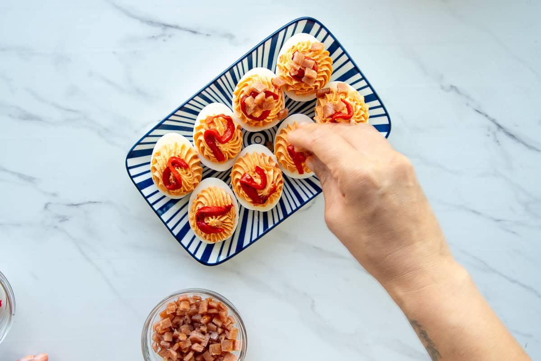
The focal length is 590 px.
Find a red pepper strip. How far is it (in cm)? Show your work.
Pixel: (220, 138)
Endpoints: (214, 155), (226, 115)
Apparent size = √((226 − 214)² + (155 − 115)²) = 42 px
True size ≈ 3.4 cm
Depth = focal length × true size ÷ apparent size = 590 × 3.4 ÷ 42 = 47.8 cm
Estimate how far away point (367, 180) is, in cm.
38.1
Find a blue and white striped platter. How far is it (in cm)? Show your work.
Pixel: (223, 95)
Endpoints: (167, 227), (340, 45)
Apparent size = √((340 − 167)² + (227 − 45)²) = 251 px
True size ≈ 20.9 cm
Depth = focal length × true size ÷ apparent size = 590 × 20.9 ÷ 251 = 49.1 cm
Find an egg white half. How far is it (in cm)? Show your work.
Pixel: (202, 118)
Endpoints: (211, 102), (216, 170)
Apparent size = √((216 − 211)² + (170 − 102)²) = 68 px
True size ≈ 5.5 cm
Depth = focal length × true size ÷ apparent size = 590 × 5.5 ÷ 68 = 47.7 cm
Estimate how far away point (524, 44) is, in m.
0.53
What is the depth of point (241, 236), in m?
0.50
